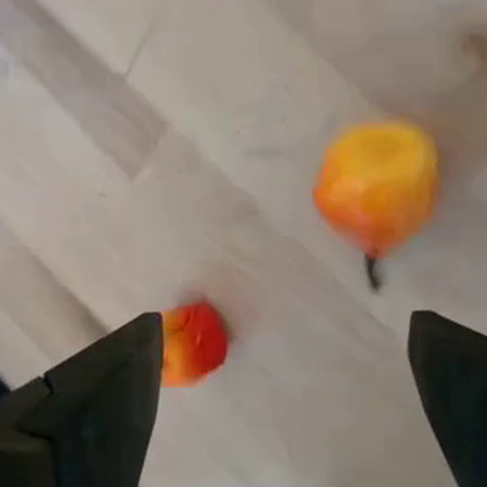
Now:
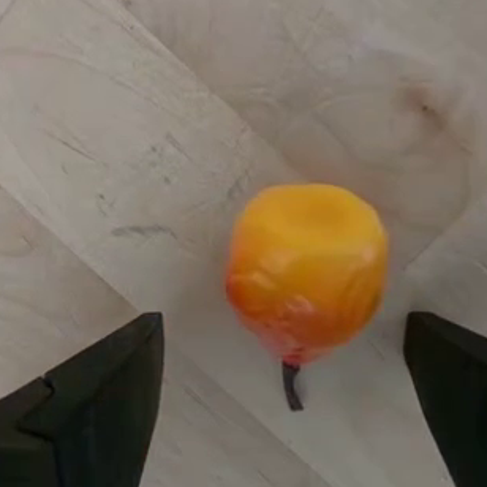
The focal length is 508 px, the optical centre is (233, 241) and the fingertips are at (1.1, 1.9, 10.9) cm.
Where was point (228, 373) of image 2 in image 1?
[326, 257]
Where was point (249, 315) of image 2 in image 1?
[332, 222]
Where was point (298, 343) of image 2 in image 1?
[371, 243]
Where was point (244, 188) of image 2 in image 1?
[337, 121]
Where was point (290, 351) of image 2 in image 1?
[368, 247]
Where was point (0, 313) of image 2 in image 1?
[174, 211]
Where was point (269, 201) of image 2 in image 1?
[347, 138]
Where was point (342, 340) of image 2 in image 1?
[410, 237]
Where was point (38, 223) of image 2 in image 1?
[194, 149]
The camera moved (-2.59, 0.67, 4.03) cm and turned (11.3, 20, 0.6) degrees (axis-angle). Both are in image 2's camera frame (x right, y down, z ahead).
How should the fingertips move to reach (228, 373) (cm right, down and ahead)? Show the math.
In image 1: (326, 257)
Lens distortion: small
Without the rotation = (326, 257) rotated by (-11.3, -20, -0.6) degrees = (147, 360)
Disparity in x = 147 − 228 = -81 px
Pixels from centre = 147 − 233 = -86 px
Depth = (focal length × move right − pixels from centre × move ahead) / disparity = (508 × (-2.59) − (-86) × 4.03) / (-81) = (-1315.72 − (-346.58)) / (-81) = -969.14 / (-81) = 12.0 cm
Right of the camera = (x − centre x) × depth / focal length = (228 − 233) × 12.0 / 508 = -0.1 cm
Down from the camera = (y − centre y) × depth / focal length = (373 − 241) × 12.0 / 508 = 3.1 cm
Offset = (right, down, depth) − fingertips = (-0.1, 3.1, 12.0) − (1.1, 1.9, 10.9) = (-1.2, 1.2, 1.1) cm
Would closing now pinch that exact spot? maybe
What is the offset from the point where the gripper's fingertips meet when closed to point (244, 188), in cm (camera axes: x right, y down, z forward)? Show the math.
In image 1: (337, 121)
Lens distortion: small
Without the rotation = (337, 121) rotated by (-11.3, -20, -0.6) degrees = (156, 225)
Disparity in x = 156 − 244 = -88 px
Pixels from centre = 156 − 233 = -77 px
Depth = (focal length × move right − pixels from centre × move ahead) / disparity = (508 × (-2.59) − (-77) × 4.03) / (-88) = (-1315.72 − (-310.31)) / (-88) = -1005.41 / (-88) = 11.4 cm
Right of the camera = (x − centre x) × depth / focal length = (244 − 233) × 11.4 / 508 = 0.2 cm
Down from the camera = (y − centre y) × depth / focal length = (188 − 241) × 11.4 / 508 = -1.2 cm
Offset = (right, down, depth) − fingertips = (0.2, -1.2, 11.4) − (1.1, 1.9, 10.9) = (-0.9, -3.1, 0.5) cm
Would closing now pinch that exact spot? no
